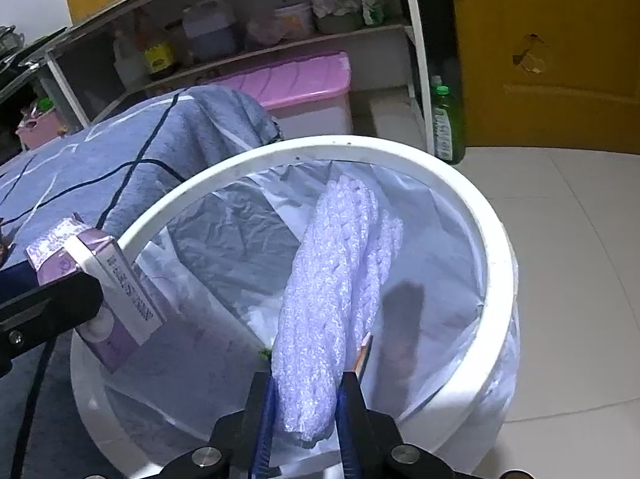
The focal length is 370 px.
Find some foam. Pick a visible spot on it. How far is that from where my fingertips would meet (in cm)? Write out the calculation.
Where the fingertips would meet: at (304, 395), depth ≈ 12.9 cm
Foam: at (334, 298), depth ≈ 13.1 cm
Forward = object depth - fingertip depth = 13.1 - 12.9 = 0.2 cm
Right of the fingertips ≈ 1.1 cm
Down from the fingertips ≈ -3.5 cm
Distance = sqrt(forward^2 + right^2 + down^2) = sqrt(0.2^2 + 1.1^2 + (-3.5)^2) = 3.7 cm
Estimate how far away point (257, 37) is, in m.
0.962
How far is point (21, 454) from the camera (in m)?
0.151
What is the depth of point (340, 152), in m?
0.248
